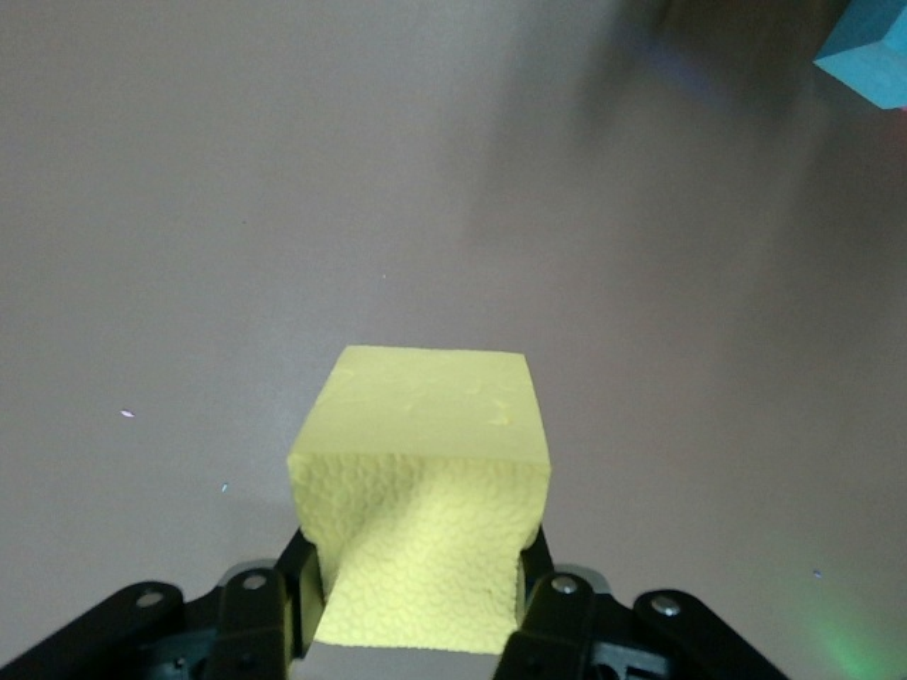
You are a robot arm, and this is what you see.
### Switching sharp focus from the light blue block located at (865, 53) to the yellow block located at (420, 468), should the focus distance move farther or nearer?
nearer

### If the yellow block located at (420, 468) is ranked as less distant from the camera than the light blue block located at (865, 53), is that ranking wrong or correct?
correct

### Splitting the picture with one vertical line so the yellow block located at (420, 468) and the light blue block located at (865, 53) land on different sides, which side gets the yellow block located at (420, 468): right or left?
left

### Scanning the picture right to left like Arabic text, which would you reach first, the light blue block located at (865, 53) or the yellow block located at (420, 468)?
the light blue block

